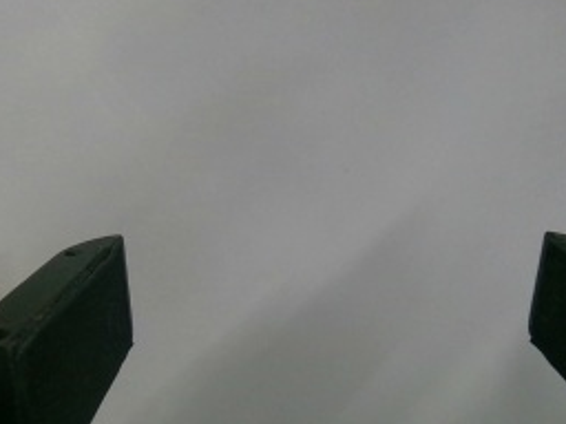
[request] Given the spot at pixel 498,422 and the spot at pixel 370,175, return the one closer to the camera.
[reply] The spot at pixel 498,422
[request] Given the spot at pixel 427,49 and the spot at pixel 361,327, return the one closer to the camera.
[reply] The spot at pixel 361,327
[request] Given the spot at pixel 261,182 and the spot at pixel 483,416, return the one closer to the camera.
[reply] The spot at pixel 483,416
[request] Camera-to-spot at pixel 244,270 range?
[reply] 14.9 centimeters
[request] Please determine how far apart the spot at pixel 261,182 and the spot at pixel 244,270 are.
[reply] 3.3 centimeters
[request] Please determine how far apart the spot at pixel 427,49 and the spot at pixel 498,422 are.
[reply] 13.8 centimeters
